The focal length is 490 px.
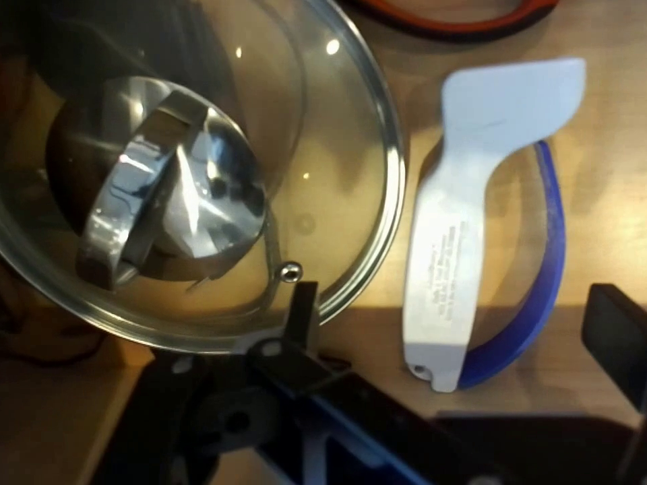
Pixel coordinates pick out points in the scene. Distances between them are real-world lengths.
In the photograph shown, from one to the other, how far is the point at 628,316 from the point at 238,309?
0.160 metres

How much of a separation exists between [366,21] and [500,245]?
10.7 centimetres

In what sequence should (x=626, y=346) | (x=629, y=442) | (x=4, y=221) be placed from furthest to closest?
(x=4, y=221) > (x=626, y=346) > (x=629, y=442)

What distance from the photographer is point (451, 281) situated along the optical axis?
19.1 cm

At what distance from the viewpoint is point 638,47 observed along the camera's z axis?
171 millimetres

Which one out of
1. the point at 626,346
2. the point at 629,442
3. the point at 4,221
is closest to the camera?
the point at 629,442

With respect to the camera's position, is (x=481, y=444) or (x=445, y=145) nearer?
(x=481, y=444)

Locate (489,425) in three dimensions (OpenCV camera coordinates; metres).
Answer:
(0.031, 0.034, 0.090)

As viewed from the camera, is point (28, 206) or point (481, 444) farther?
point (28, 206)

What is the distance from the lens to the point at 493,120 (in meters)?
0.163

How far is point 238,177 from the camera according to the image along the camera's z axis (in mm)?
197

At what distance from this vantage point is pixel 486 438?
0.086 m

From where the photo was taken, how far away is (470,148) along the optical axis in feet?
0.555

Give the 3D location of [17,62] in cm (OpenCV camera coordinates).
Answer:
(-11.6, -6.9, 19.7)

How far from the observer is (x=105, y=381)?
0.841 ft

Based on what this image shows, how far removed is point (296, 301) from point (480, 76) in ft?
0.308

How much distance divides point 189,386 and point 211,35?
139mm

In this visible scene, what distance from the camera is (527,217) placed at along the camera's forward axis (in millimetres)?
203

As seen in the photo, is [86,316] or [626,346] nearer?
[626,346]

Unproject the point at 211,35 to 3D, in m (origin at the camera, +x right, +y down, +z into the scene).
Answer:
(-0.042, -0.078, 0.189)

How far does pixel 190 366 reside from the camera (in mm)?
108

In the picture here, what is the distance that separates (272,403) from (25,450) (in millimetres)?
161

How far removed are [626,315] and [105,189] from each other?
156mm
